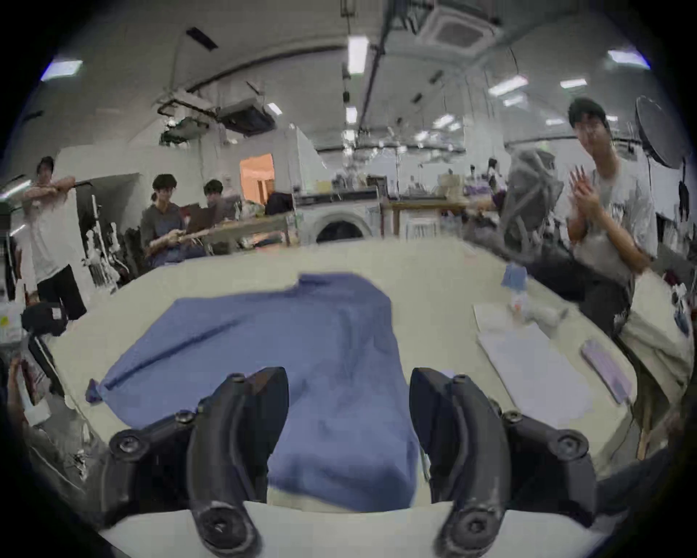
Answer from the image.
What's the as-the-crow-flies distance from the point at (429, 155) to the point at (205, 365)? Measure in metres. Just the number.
9.056
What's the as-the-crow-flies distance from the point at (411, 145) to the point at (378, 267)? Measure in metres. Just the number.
8.645
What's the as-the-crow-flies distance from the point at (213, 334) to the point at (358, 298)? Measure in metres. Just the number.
0.348
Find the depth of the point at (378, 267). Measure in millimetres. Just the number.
709
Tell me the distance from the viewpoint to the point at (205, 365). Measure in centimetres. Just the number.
29.4
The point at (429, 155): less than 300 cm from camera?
no
